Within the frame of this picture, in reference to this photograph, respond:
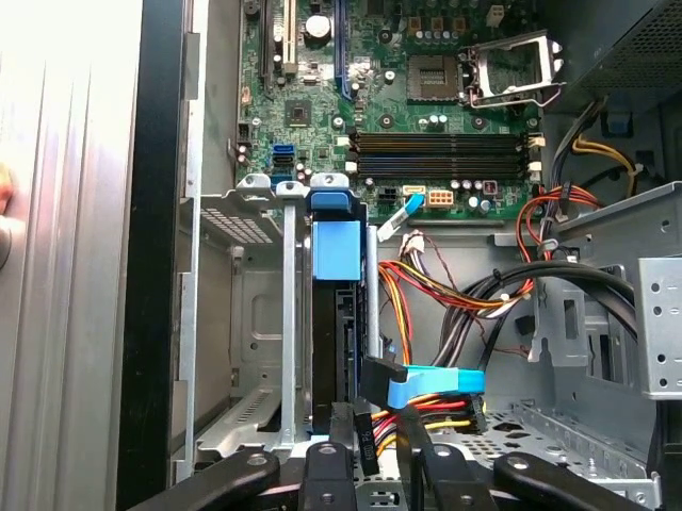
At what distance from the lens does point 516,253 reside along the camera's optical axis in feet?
1.11

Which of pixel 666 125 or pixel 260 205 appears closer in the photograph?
pixel 260 205

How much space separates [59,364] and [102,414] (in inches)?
2.13

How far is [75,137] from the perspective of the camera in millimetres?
357

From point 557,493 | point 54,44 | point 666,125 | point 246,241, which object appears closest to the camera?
point 557,493

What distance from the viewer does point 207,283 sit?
26.9 cm

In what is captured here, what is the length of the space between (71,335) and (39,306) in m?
0.04

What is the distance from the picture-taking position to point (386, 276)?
0.969ft

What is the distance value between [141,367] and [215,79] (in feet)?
0.66

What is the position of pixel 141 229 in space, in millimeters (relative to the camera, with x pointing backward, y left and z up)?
(-171, 81, 13)

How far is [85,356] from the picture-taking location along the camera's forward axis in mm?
336

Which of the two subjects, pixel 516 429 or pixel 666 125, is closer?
pixel 516 429

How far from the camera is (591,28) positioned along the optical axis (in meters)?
0.28

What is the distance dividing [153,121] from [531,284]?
0.840 feet

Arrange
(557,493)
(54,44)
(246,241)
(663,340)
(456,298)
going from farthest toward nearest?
(54,44) → (246,241) → (456,298) → (663,340) → (557,493)

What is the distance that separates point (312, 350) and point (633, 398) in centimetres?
18.5

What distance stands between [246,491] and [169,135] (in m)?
0.14

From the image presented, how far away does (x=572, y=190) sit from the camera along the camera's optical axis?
0.30m

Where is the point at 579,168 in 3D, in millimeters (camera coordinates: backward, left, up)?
(-345, -197, 76)

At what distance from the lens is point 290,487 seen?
10.3 cm

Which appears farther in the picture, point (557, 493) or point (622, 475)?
point (622, 475)

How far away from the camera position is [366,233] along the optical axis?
0.20 meters

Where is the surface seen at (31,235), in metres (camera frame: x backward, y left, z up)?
(-0.347, 0.258, 0.021)
